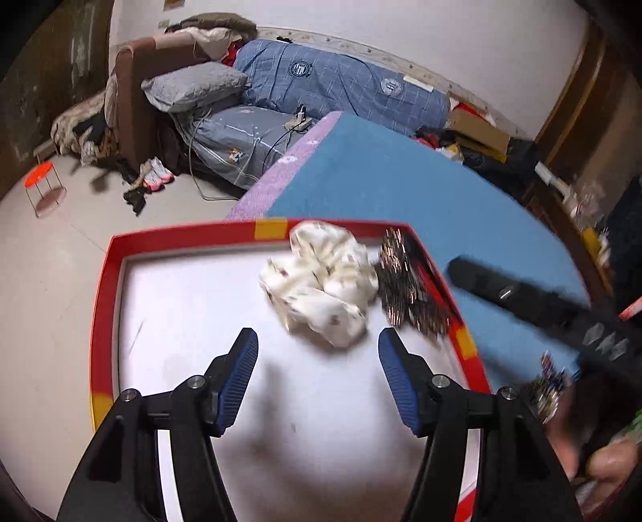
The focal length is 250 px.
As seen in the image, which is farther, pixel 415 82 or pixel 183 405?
pixel 415 82

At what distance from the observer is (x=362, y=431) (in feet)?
0.426

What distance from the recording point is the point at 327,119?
0.437 meters

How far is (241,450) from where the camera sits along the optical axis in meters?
0.105

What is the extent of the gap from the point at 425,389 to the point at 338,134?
40.5 cm

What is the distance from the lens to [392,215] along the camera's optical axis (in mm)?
271

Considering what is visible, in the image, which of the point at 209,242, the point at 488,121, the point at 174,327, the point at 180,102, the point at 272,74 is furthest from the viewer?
the point at 272,74

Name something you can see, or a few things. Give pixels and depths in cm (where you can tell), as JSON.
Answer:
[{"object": "red tray", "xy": [104, 289]}, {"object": "scrunchie", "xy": [321, 281], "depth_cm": 15.9}]

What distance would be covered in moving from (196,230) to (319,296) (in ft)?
0.324

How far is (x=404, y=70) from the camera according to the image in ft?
3.821

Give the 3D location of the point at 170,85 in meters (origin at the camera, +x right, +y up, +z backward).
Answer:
(-0.736, 0.907, -0.800)

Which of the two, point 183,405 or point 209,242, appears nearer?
point 183,405

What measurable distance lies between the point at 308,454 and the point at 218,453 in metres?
0.052

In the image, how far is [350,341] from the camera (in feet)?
0.500

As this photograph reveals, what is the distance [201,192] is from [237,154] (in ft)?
1.215

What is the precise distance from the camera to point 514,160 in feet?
3.335

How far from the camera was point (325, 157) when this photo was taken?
0.312 metres

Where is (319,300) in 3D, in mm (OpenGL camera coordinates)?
(1, -19, -140)
